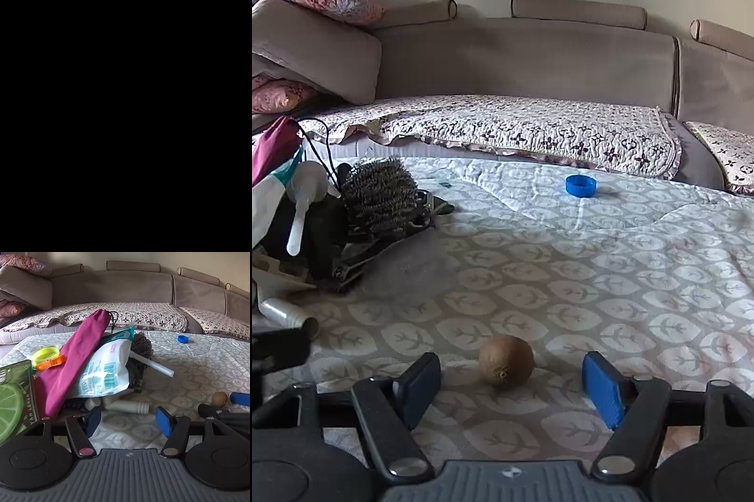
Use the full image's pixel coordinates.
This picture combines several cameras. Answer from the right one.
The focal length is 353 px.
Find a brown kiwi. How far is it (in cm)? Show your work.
Pixel: (506, 361)
Endpoints: (479, 367), (534, 356)
Size in the image = √((534 - 479)² + (367 - 356)²) = 56 px
Physical size ≈ 2.1 cm
Distance = focal length · physical size / size in the image = 353 · 2.1 / 56 = 13.2 cm
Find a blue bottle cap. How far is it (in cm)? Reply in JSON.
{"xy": [582, 185], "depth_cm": 28.4}
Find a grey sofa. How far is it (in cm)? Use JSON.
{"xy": [533, 68], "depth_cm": 108.4}
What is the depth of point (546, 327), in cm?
15.6
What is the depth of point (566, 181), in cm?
27.2
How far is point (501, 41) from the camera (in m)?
1.053
